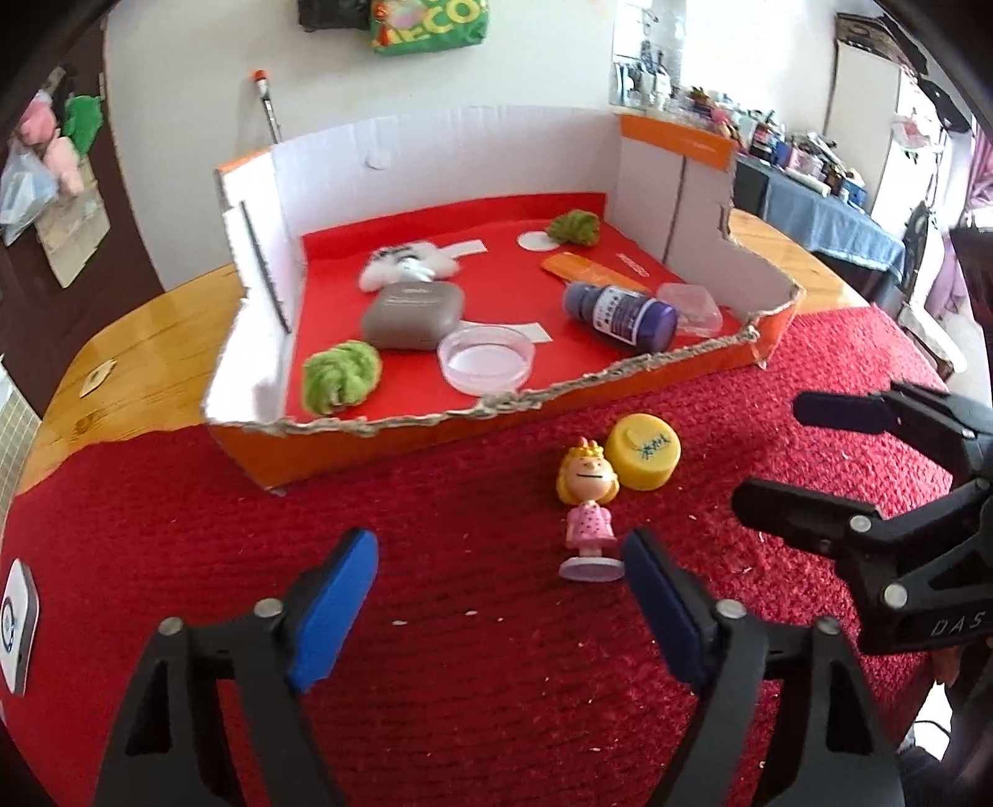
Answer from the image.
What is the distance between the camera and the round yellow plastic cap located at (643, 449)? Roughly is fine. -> Approx. 14 cm.
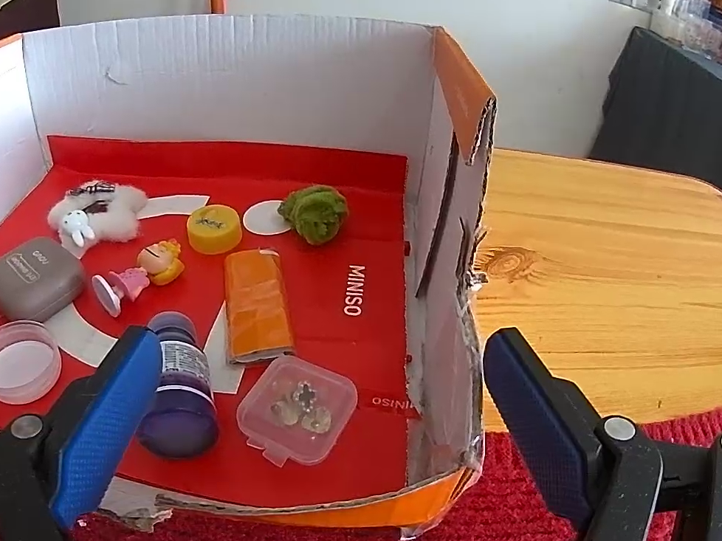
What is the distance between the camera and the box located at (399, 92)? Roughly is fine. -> Approx. 23 cm.
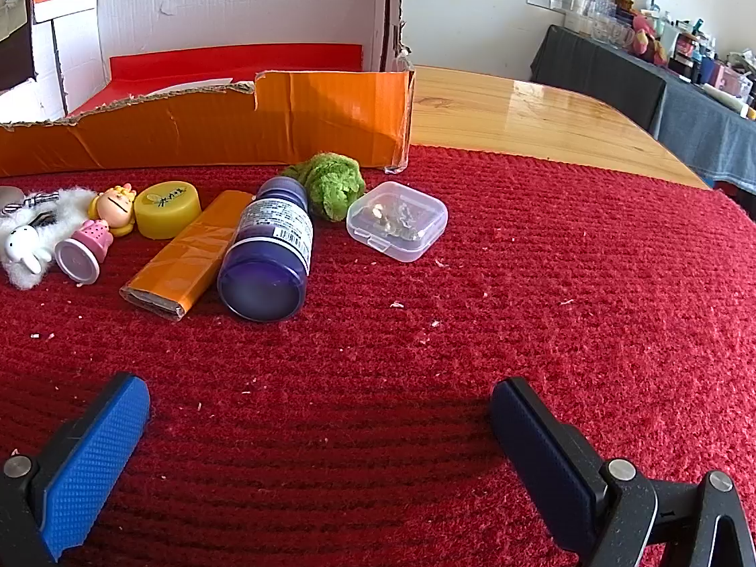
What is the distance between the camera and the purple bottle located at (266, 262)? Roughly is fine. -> Approx. 13 cm.
